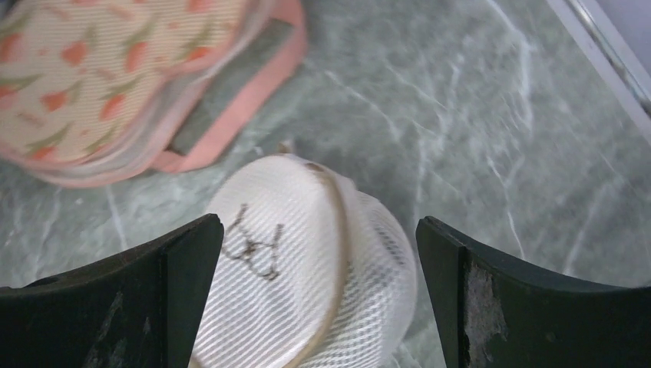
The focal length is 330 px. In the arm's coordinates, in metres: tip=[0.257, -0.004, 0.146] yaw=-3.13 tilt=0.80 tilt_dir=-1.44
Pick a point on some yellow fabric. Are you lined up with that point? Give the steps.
Yellow fabric: pixel (89, 49)
Going straight down, the gripper lands at: (332, 207)
Gap right in the picture ~ -0.221 m
Gap up in the picture ~ 0.124 m
Picture right, in the arm's axes = (cos(yaw), sin(yaw)) = (cos(-3.13), sin(-3.13)) = (-1.000, -0.012)
Picture up, in the arm's axes = (-sin(yaw), cos(yaw)) = (0.012, -1.000)
Move = gap right * picture right + gap up * picture up = -0.221 * (-1.000, -0.012) + 0.124 * (0.012, -1.000) = (0.222, -0.121) m
Goal = tip + move = (0.257, -0.004) + (0.222, -0.121) = (0.479, -0.125) m
Distance to move = sqrt(0.222**2 + (-0.121)**2) = 0.253 m
Lined up (within 0.02 m)? 0.253 >= 0.02, so no
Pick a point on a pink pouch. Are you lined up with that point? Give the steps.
Pink pouch: pixel (111, 63)
Going straight down, the gripper lands at: (332, 207)
Gap right in the picture ~ -0.200 m
Gap up in the picture ~ 0.111 m
Picture right, in the arm's axes = (cos(yaw), sin(yaw)) = (cos(-3.13), sin(-3.13)) = (-1.000, -0.012)
Picture up, in the arm's axes = (-sin(yaw), cos(yaw)) = (0.012, -1.000)
Move = gap right * picture right + gap up * picture up = -0.200 * (-1.000, -0.012) + 0.111 * (0.012, -1.000) = (0.201, -0.109) m
Goal = tip + move = (0.257, -0.004) + (0.201, -0.109) = (0.458, -0.113) m
Distance to move = sqrt(0.201**2 + (-0.109)**2) = 0.229 m
Lined up (within 0.02 m)? 0.229 >= 0.02, so no
